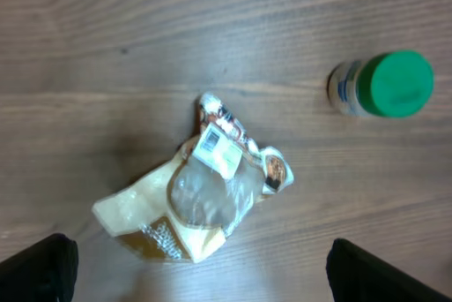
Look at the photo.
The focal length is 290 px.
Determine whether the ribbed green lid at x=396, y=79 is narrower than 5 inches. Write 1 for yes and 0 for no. 1
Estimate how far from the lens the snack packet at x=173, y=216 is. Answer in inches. 12.5
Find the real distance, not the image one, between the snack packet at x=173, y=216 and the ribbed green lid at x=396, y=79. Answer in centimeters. 26.7
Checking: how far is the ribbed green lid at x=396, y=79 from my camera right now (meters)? 0.278
